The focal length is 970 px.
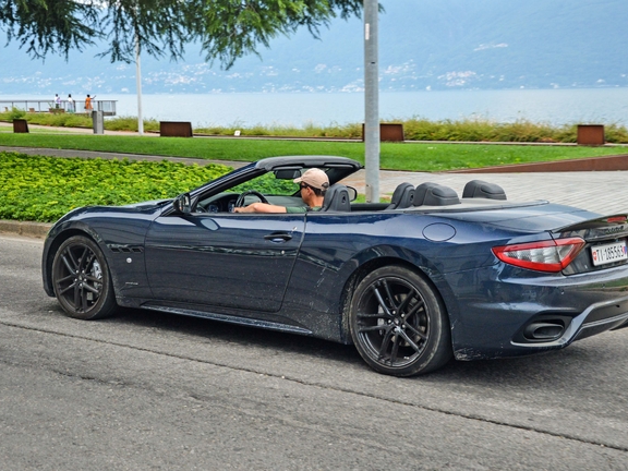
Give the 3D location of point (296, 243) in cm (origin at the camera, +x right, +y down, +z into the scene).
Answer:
(-12, 5, 626)

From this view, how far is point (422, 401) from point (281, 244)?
1.48m

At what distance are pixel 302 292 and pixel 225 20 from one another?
50.5ft

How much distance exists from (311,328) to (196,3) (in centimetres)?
1651

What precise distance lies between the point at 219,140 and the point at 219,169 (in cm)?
1287

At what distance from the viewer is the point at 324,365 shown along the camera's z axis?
245 inches

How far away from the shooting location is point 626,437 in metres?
4.81

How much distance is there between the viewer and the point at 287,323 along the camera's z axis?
6.40 meters

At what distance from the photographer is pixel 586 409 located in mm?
5291

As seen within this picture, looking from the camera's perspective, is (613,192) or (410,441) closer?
(410,441)

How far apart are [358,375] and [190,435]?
142 centimetres

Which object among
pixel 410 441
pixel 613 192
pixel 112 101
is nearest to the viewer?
pixel 410 441

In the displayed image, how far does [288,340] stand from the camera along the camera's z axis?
6968 mm

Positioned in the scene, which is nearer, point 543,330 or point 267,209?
point 543,330

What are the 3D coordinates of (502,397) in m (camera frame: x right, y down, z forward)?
(1.07, 0.92, 5.53)

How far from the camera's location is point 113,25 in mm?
23327

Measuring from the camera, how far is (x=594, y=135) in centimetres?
2877

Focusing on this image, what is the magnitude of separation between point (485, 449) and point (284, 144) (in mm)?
24003

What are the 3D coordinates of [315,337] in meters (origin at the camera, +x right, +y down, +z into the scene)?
(0.01, 0.67, 6.39)

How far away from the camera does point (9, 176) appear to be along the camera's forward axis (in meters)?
17.8

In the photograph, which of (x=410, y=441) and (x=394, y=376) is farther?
(x=394, y=376)

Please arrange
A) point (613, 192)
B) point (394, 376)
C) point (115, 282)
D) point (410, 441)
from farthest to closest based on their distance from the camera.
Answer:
point (613, 192) > point (115, 282) > point (394, 376) > point (410, 441)

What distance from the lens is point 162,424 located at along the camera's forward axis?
5033 mm
